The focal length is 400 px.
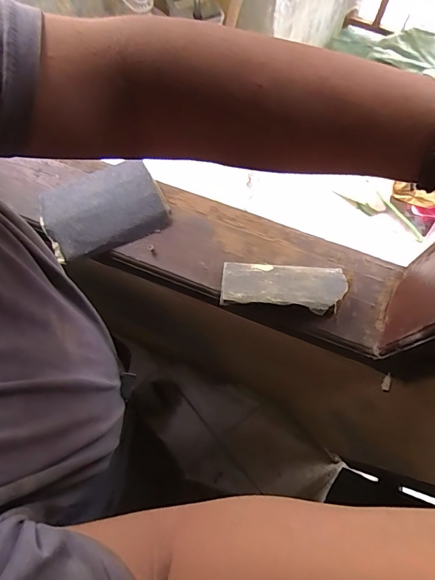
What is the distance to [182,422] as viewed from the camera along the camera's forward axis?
4.027 feet

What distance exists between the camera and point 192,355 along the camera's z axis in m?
1.294

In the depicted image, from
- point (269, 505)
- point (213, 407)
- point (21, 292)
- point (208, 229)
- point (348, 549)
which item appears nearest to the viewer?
point (348, 549)

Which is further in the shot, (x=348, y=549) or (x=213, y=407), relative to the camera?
(x=213, y=407)

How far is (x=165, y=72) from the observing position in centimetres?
20.4

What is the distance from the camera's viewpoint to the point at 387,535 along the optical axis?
0.192m

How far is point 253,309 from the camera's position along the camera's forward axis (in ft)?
1.591

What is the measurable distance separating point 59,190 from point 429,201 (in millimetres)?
1220

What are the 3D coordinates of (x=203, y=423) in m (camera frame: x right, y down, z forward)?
(-0.043, 0.409, 1.221)

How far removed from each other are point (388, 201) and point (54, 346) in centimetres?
134.4

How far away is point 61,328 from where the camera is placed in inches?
13.22

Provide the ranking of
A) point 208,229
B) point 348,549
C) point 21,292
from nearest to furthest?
point 348,549 < point 21,292 < point 208,229

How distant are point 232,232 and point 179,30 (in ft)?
1.045

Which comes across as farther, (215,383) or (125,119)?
(215,383)

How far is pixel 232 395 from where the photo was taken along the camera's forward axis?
4.074 feet

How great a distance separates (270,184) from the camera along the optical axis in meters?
1.581

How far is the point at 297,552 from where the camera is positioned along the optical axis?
201 mm

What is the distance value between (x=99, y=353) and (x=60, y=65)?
274 millimetres

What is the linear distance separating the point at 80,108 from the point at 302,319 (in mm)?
335

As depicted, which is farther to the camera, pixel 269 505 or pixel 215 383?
pixel 215 383

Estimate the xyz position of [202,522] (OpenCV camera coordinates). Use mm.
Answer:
(-9, 138, 237)

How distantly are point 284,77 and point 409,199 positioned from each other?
1.318 m

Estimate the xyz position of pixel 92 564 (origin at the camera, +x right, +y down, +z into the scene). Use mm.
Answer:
(-59, 130, 189)
